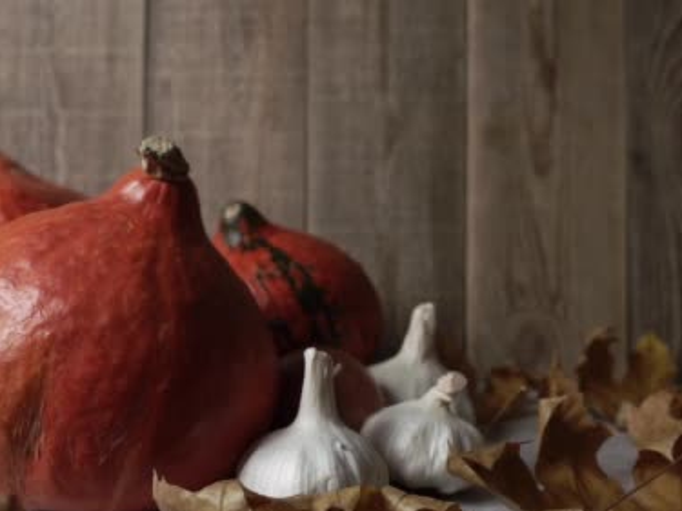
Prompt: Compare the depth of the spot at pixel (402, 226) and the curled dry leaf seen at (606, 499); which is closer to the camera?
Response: It looks like the curled dry leaf seen at (606, 499) is nearer.

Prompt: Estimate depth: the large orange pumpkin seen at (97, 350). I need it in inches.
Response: Roughly 18.6 inches.

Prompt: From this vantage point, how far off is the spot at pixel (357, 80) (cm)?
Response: 87.8 centimeters or so.

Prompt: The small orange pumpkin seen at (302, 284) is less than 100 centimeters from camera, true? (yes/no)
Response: Yes.

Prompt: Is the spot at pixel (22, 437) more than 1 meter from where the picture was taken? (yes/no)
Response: No.

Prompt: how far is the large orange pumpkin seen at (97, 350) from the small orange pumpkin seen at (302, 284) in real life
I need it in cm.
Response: Estimated: 23.5 centimeters.

